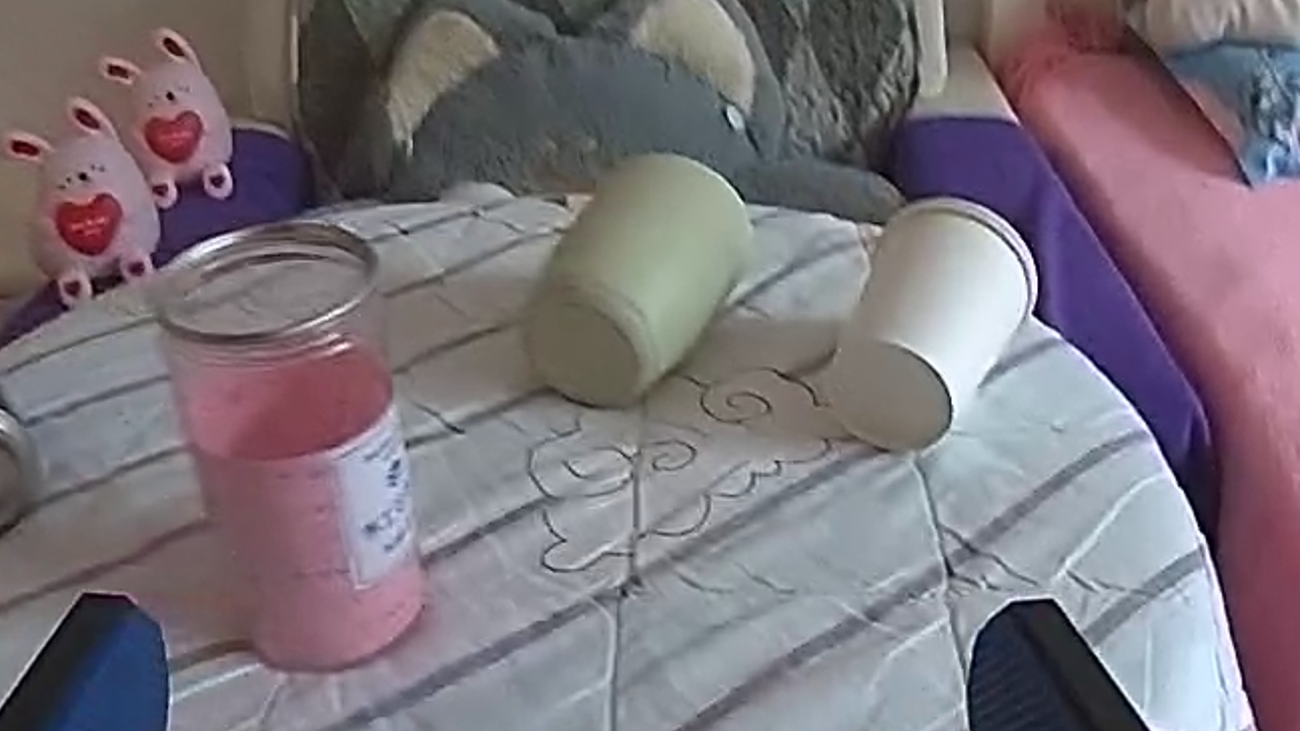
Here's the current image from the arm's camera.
hey, quick one: if someone slid the green cup @ <658, 247> over to the pink jar, would it be getting closer to the camera or farther from it?

closer

Going by the photo, to move the pink jar to where the green cup @ <658, 247> is, would you go right or left?

right

To get the white paper cup @ <958, 283> over to the green cup @ <658, 247>, would it have to go right or left in the image?

left

At a 0.1 meters opening, is the pink jar too wide for the gripper fingers? Return a boolean.

false

if the fingers only open to 0.025 meters, is the white paper cup @ <958, 283> too wide for them? Return a boolean.

true

Is the width of the green cup @ <658, 247> larger than 0.05 meters? Return a boolean.

true

